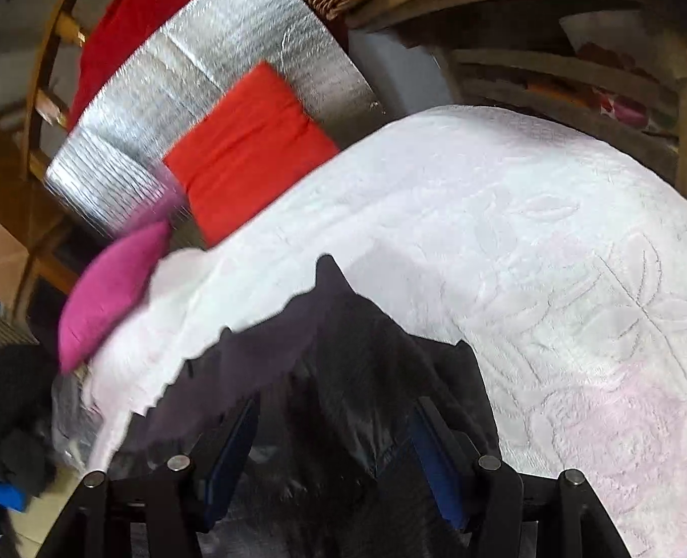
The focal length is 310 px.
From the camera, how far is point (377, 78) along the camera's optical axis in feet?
2.538

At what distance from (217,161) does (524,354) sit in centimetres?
77.1

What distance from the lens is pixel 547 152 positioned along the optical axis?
27.7cm

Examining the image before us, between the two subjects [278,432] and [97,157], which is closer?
[278,432]

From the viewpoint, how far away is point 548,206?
231 millimetres

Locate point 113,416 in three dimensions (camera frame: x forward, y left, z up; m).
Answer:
(0.527, 0.543, -0.304)

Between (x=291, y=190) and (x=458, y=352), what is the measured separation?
1.701ft

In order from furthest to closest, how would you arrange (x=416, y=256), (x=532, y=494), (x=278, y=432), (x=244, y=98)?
(x=244, y=98) > (x=416, y=256) > (x=278, y=432) > (x=532, y=494)

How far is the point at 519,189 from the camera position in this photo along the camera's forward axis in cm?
26.3

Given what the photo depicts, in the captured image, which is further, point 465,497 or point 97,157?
point 97,157

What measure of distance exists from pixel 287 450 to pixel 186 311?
0.474 metres

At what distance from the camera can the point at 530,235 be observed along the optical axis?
226mm

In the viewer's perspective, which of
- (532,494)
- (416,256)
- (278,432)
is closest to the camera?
(532,494)

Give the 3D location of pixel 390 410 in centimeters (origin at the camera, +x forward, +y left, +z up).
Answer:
(15.1, -2.5, -6.8)

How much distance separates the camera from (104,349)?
57.9cm

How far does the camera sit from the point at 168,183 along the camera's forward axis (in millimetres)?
836

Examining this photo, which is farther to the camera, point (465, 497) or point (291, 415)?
point (291, 415)

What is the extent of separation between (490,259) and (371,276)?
0.374 ft

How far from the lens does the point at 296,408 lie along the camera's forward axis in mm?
178

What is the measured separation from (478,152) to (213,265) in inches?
20.11

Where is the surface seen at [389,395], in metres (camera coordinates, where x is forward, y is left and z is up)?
(0.157, -0.025, -0.062)

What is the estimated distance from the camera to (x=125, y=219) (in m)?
0.857

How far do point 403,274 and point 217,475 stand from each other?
23.8 cm
